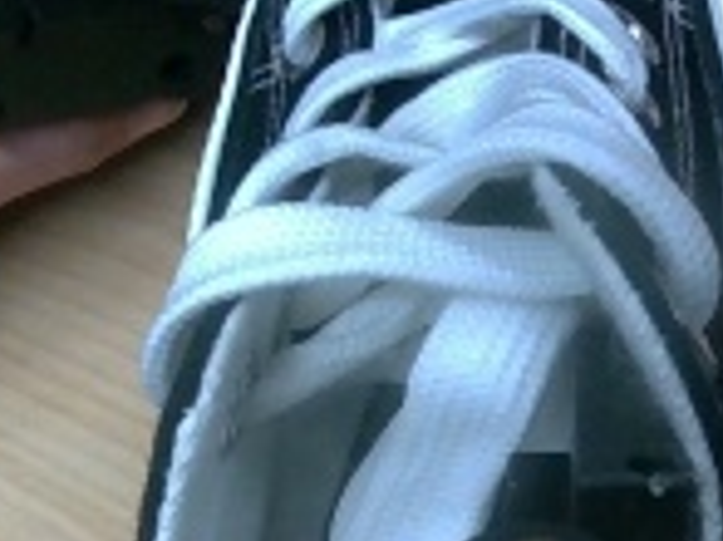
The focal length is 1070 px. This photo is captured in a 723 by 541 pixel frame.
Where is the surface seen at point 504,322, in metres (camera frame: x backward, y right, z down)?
(-0.103, 0.014, 0.005)

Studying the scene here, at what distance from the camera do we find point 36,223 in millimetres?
314

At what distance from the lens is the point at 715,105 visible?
0.476 ft

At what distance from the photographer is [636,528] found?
7.8cm

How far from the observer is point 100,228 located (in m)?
0.310

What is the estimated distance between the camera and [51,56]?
0.240 m

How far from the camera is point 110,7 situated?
246mm

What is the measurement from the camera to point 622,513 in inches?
3.09

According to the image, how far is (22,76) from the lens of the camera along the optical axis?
238 mm

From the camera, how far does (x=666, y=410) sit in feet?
0.289

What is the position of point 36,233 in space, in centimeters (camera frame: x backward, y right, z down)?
(-31.2, -8.5, -0.9)

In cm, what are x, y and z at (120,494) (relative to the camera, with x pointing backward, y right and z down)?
(-27.0, -5.6, 5.4)
